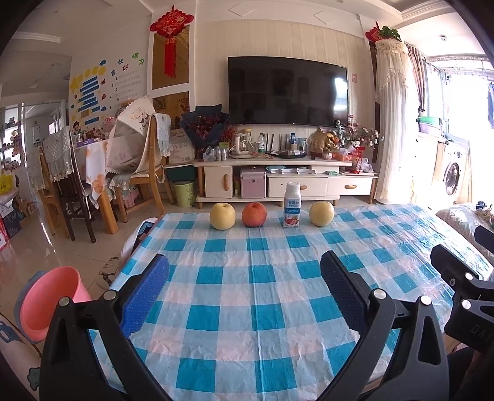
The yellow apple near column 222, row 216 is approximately 76 millimetres in width.
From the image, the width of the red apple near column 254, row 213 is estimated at 75 millimetres.
